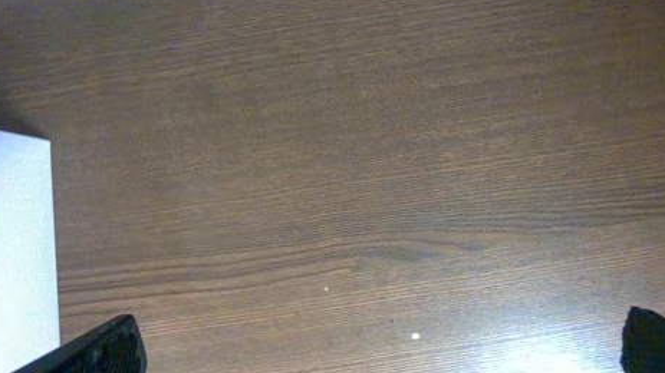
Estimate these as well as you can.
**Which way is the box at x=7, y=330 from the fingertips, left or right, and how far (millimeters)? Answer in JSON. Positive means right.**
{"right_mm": -236}

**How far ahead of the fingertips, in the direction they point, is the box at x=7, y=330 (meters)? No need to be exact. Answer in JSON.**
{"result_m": 0.16}

